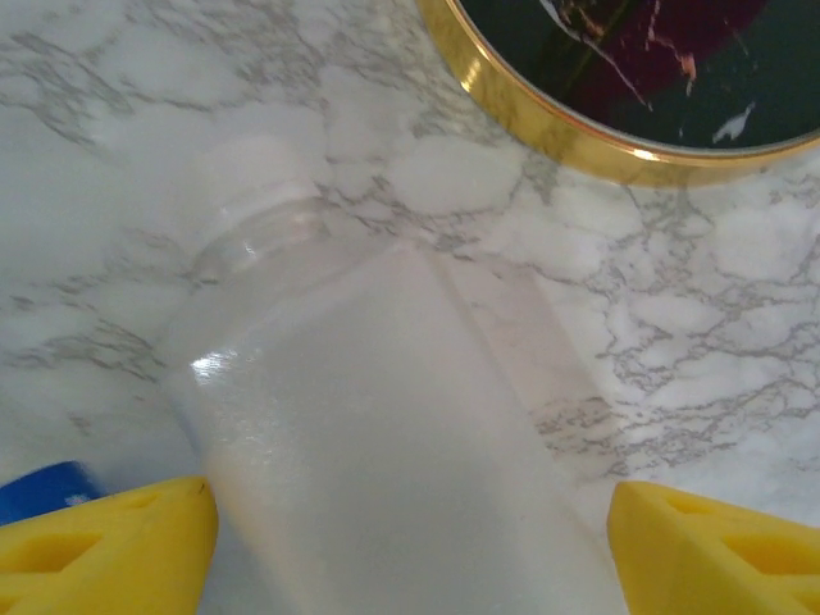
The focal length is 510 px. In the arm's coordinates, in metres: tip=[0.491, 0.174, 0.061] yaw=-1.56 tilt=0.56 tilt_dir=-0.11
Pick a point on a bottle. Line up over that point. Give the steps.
Bottle: pixel (377, 461)
Spot straight below the gripper: (401, 465)
Offset right in the image ~ -0.007 m
Offset up in the image ~ 0.001 m
Image right, in the arm's axes = (cos(yaw), sin(yaw)) = (cos(-1.56), sin(-1.56)) = (0.011, -1.000)
Image up, in the arm's axes = (-sin(yaw), cos(yaw)) = (1.000, 0.011)
Move = offset right * image right + offset up * image up = -0.007 * (0.011, -1.000) + 0.001 * (1.000, 0.011) = (0.001, 0.007) m
Target = tip + move = (0.491, 0.174) + (0.001, 0.007) = (0.492, 0.181) m
Distance to move = sqrt(0.001**2 + 0.007**2) = 0.007 m
Lined up before moving (within 0.02 m)? 0.007 < 0.02, so yes
